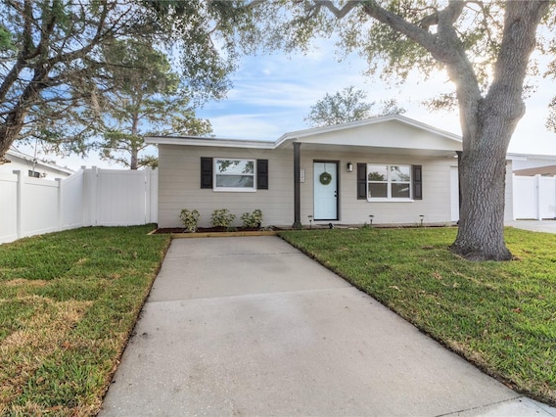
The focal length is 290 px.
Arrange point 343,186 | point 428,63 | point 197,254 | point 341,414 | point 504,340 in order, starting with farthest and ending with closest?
point 343,186 → point 428,63 → point 197,254 → point 504,340 → point 341,414

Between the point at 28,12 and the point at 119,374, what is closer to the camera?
the point at 119,374

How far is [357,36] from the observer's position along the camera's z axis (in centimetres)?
808

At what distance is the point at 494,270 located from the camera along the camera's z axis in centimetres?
414

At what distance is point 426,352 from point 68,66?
7.65 metres

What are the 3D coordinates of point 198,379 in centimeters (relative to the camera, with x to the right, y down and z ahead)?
(-51, 108, 180)

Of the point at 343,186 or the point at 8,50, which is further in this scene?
the point at 343,186

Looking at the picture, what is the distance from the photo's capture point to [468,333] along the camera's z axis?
2.41 m

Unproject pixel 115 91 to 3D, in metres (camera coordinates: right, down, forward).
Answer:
(-3.72, -2.68, 6.48)

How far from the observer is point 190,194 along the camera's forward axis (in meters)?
8.28

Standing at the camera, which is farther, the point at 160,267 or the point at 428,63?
the point at 428,63

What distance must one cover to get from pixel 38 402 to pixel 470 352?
2.74m

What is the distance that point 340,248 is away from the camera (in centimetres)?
558

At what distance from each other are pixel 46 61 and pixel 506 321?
26.7ft

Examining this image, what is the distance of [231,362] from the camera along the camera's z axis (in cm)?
199

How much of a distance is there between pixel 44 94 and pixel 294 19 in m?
6.24

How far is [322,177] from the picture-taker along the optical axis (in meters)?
9.29

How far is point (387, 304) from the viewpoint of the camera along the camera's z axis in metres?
3.04

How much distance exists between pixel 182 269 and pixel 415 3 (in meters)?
8.33

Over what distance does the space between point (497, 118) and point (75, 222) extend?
10.2 m

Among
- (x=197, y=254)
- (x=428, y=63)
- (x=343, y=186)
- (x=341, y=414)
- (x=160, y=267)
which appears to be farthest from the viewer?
(x=343, y=186)

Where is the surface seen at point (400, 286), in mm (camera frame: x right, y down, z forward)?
(1464, 932, 3491)

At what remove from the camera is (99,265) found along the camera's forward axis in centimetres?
403
